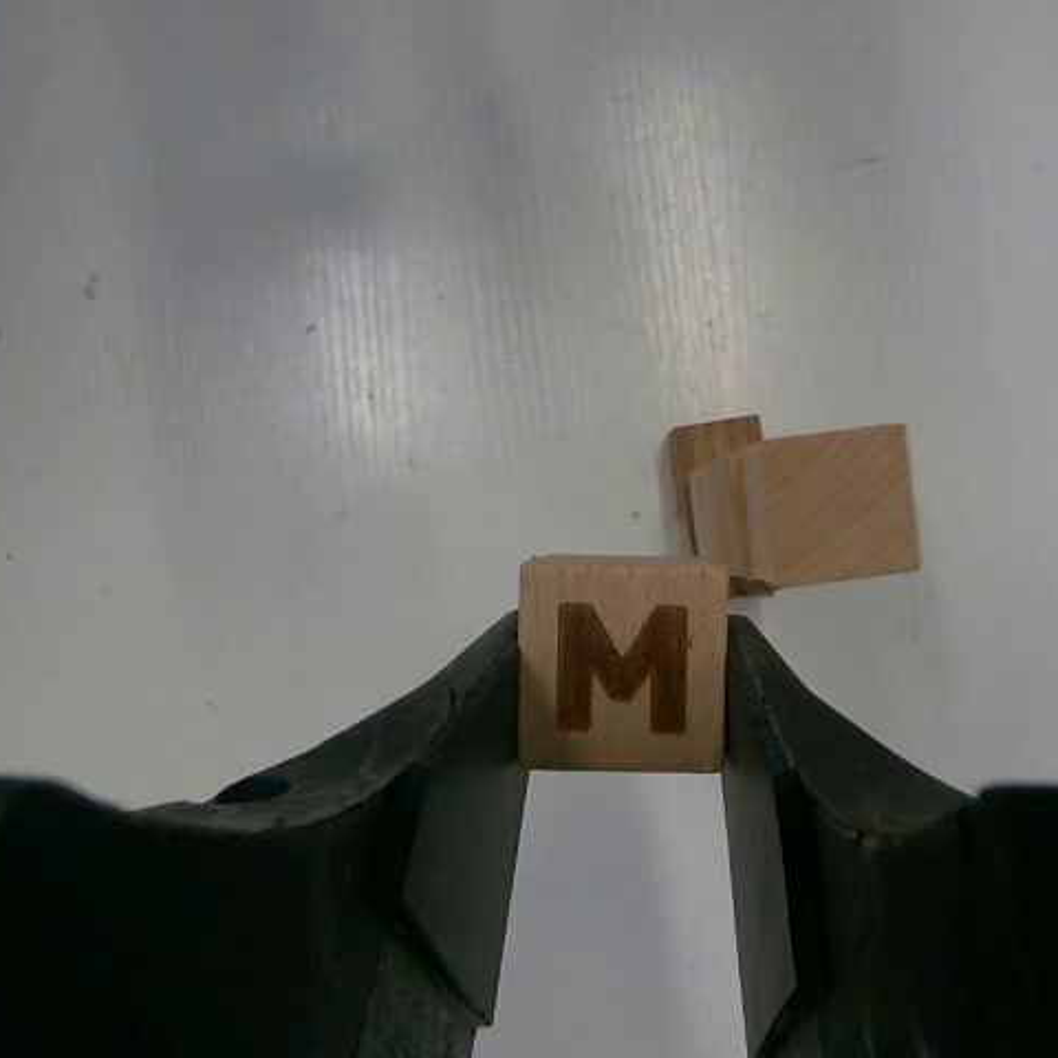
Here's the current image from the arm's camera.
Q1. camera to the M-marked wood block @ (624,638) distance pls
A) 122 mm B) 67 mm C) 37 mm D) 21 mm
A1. A)

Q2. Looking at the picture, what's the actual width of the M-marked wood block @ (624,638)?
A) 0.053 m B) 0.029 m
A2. B)

